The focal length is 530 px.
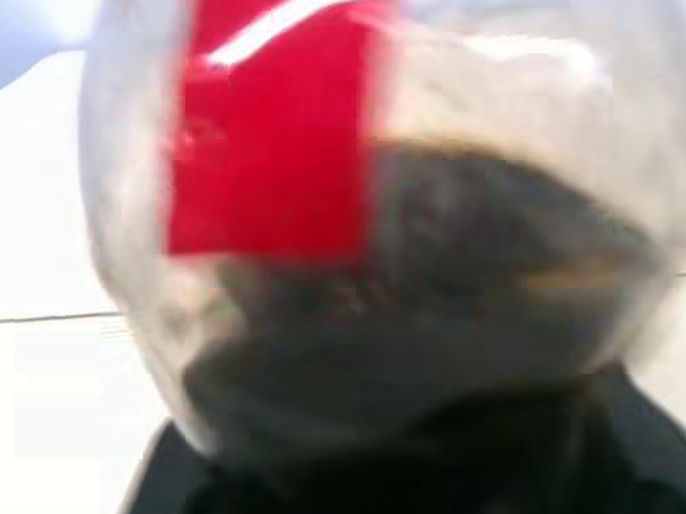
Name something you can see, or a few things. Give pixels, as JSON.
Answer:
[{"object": "red strip", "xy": [270, 106]}]

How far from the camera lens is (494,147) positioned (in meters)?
0.19

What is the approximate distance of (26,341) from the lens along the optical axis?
0.645 ft

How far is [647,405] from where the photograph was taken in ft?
0.24

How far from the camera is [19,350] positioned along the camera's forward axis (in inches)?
7.62

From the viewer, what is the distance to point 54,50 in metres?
0.61
